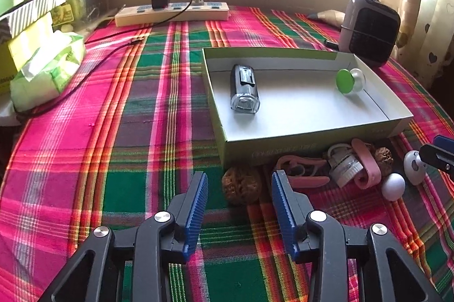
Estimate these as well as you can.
The span of the walnut at (x=241, y=182) from edge to edge is 3 cm.
The picture puts the pink clip at (x=368, y=177) at a depth of 15 cm.
